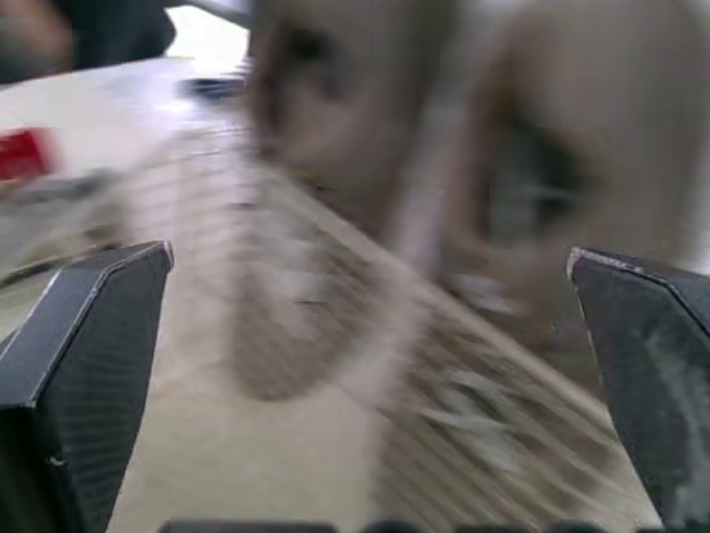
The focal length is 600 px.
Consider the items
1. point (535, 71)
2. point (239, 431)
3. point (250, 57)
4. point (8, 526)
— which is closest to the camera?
point (8, 526)

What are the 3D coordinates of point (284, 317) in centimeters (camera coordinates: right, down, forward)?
(-3.3, 2.3, 27.2)

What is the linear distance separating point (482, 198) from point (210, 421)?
237 mm

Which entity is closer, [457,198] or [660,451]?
[660,451]

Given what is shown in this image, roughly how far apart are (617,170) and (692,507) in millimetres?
97

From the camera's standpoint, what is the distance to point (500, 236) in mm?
178

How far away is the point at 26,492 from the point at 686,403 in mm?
75

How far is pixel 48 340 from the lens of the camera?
6.4 centimetres

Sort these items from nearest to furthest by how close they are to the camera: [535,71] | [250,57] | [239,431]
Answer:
[535,71], [250,57], [239,431]

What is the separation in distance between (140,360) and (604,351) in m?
0.071

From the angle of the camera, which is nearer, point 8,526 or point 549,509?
point 8,526

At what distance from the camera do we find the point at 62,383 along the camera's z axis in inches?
2.45

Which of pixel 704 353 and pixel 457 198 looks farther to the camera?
pixel 457 198

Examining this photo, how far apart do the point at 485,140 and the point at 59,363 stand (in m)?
0.145

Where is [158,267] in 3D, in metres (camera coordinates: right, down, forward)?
(-0.034, 0.000, 0.101)

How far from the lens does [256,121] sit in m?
0.232

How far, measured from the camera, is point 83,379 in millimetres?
67

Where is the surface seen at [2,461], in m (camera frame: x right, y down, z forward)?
(-0.036, 0.020, 0.059)

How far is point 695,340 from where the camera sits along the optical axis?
7.1 cm

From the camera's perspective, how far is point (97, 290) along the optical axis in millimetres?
72

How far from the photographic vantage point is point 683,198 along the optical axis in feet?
0.491

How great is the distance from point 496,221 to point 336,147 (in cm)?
6.5

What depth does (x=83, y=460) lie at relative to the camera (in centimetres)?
6.6
